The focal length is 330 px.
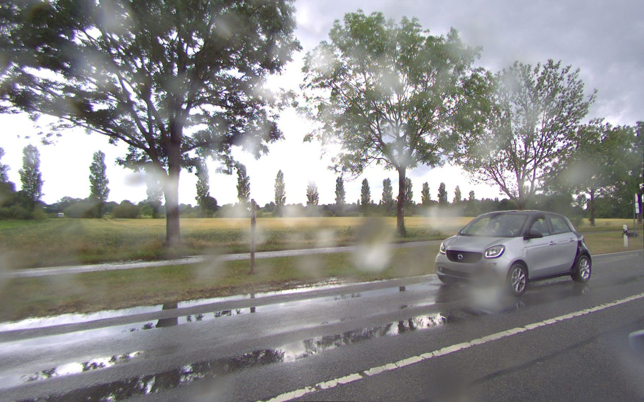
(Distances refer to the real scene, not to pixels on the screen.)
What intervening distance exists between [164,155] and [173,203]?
1945 mm

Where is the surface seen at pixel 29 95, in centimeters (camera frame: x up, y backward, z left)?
(378, -1198, 1071)

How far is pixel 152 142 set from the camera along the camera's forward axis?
47.2 ft

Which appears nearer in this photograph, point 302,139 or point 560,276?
point 560,276

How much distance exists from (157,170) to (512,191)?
2916 cm

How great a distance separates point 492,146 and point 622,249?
15.0m

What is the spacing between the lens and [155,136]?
1384cm

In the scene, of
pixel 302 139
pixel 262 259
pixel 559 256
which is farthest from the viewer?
pixel 302 139

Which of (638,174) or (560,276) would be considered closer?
(560,276)

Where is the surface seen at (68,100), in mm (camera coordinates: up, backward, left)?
(3157, -10539, 8176)

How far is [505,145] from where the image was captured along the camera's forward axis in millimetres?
29179

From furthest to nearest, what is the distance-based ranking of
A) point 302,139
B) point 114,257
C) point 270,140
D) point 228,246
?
point 302,139 > point 270,140 > point 228,246 > point 114,257

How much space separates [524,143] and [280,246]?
88.8 ft

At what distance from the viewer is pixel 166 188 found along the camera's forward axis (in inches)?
534

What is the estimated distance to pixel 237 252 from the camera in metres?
12.7

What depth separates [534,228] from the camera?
6525 millimetres

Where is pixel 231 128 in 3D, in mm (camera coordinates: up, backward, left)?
(3388, -15415, 4315)

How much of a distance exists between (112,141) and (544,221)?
63.2 feet

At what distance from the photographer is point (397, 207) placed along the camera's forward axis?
70.3 ft

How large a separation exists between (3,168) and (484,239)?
4870 cm

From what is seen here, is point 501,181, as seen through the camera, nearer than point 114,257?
No

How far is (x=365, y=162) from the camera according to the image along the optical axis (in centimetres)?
2029

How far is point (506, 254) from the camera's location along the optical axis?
21.3ft
